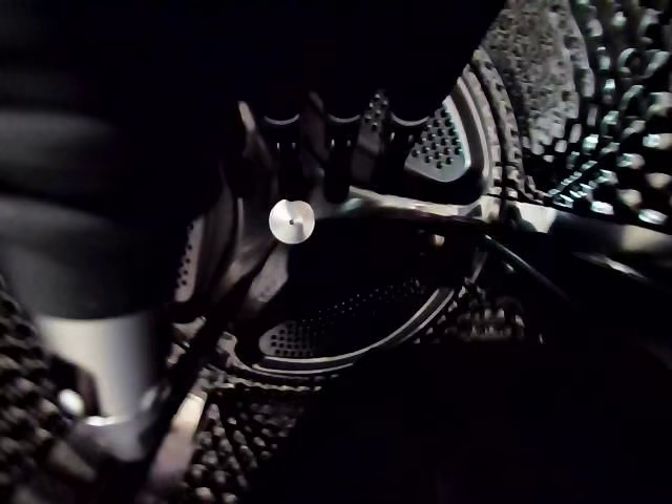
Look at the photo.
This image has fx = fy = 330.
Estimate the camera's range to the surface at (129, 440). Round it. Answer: 4 inches
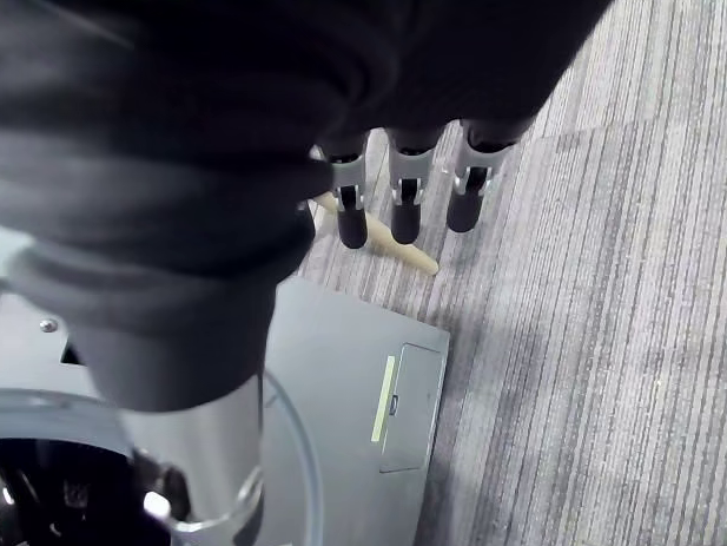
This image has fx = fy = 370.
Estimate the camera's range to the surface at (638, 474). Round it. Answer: 14 inches
